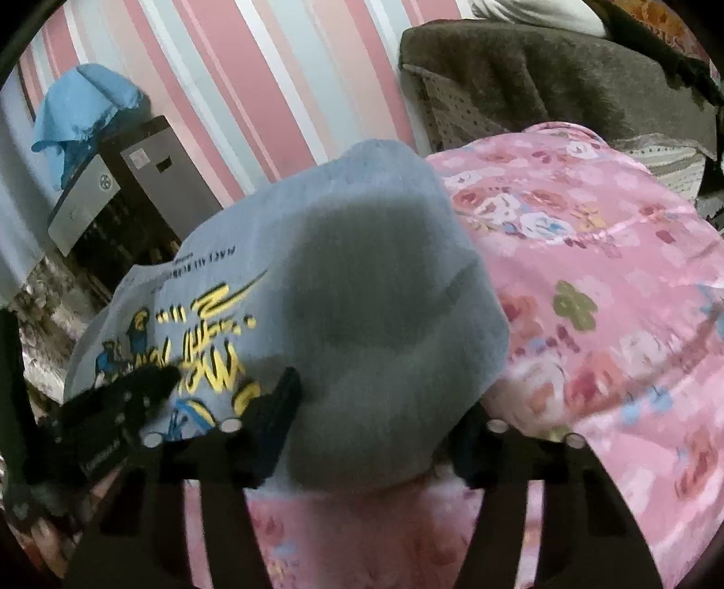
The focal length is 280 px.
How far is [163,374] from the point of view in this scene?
0.456ft

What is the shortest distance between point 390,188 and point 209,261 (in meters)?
0.134

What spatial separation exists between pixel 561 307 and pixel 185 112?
88.8cm

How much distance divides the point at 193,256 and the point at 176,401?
112 mm

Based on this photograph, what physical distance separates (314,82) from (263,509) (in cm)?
79.2

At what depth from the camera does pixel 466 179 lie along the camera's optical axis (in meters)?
0.228

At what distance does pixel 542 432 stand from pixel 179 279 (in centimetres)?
24.5

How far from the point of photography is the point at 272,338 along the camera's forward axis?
13.4 centimetres

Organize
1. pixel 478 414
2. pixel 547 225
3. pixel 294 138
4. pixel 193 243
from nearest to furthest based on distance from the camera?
pixel 478 414, pixel 547 225, pixel 193 243, pixel 294 138

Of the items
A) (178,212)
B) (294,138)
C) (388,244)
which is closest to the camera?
(388,244)

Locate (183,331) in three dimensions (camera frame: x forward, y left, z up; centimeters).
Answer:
(16.8, 12.6, -2.6)

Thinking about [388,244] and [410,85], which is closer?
[388,244]

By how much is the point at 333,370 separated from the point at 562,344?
0.106 m

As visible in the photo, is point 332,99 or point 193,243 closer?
point 193,243

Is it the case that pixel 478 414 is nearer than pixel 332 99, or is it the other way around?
pixel 478 414

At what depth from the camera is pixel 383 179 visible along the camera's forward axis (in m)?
0.151

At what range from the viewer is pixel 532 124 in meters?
0.267

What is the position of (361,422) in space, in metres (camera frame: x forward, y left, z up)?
(0.101, 0.000, -0.050)

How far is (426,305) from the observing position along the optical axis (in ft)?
0.375

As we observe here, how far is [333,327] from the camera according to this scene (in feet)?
0.412

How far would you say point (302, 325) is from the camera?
13.1 cm

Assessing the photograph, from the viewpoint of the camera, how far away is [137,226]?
44.6 cm

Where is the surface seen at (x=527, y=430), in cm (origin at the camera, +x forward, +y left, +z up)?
(8.8, -6.6, -5.4)
